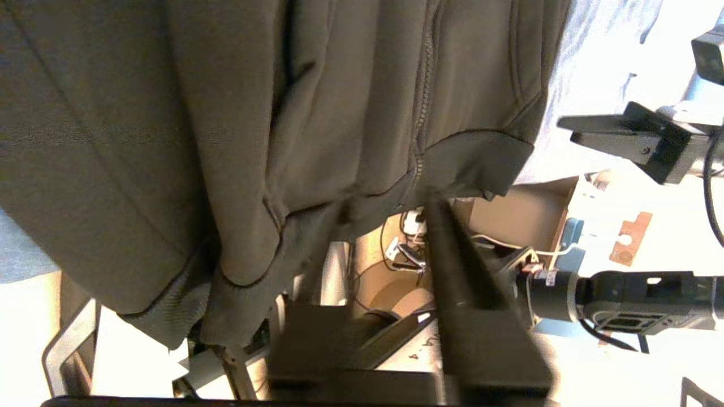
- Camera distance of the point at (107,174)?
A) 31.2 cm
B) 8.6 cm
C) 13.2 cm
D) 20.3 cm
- C)
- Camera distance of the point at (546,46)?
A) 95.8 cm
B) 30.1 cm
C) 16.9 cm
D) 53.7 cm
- B)
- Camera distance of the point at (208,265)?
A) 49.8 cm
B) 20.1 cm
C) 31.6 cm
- B)
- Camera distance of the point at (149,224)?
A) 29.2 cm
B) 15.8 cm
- B)
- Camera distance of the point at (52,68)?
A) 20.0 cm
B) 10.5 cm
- B)
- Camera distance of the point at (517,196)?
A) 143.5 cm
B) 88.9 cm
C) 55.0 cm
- A)
